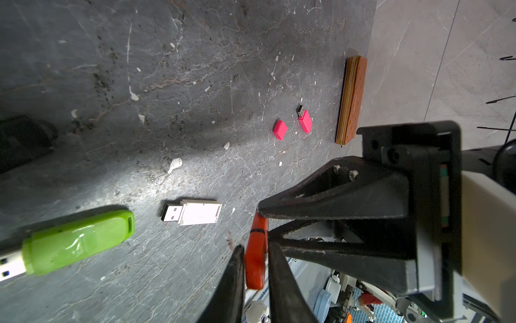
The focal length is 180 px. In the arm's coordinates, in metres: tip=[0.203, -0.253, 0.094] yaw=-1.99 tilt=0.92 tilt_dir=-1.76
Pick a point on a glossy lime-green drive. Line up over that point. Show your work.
Glossy lime-green drive: at (56, 247)
Where the gripper would land: (179, 205)
Gap right in the picture: about -0.064 m
Gap up in the picture: about 0.010 m, after correcting for the viewing angle (in raw pixels, the point is below the landing spot)
Picture right, in the arm's axes = (cos(yaw), sin(yaw)) = (cos(-1.99), sin(-1.99)) = (-0.407, -0.913)
Picture up, in the arm's axes = (-sin(yaw), cos(yaw)) = (0.913, -0.407)
Move = gap right * picture right + gap up * picture up = -0.064 * (-0.407, -0.913) + 0.010 * (0.913, -0.407) = (0.035, 0.054) m
Goal = tip + move = (0.203, -0.253) + (0.035, 0.054) = (0.238, -0.199) m
Distance to move = sqrt(0.035^2 + 0.054^2) = 0.064 m
Lined up to begin with (within 0.02 m)? 0.064 >= 0.02, so no
